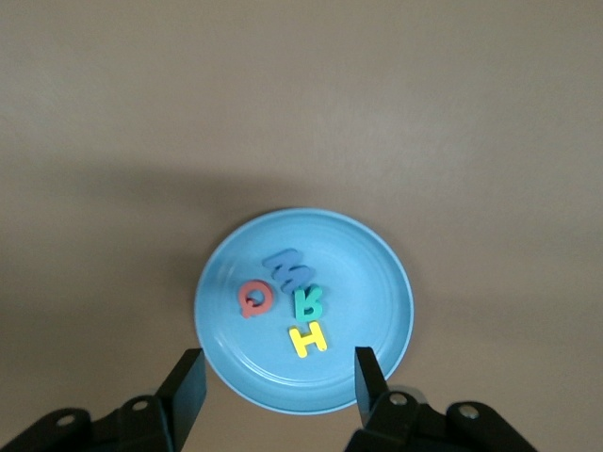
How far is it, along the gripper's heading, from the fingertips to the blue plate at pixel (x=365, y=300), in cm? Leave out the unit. 18.0
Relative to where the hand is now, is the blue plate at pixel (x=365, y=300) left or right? right
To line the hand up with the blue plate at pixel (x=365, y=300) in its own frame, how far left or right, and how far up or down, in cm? 7.1 right / 3.1 down
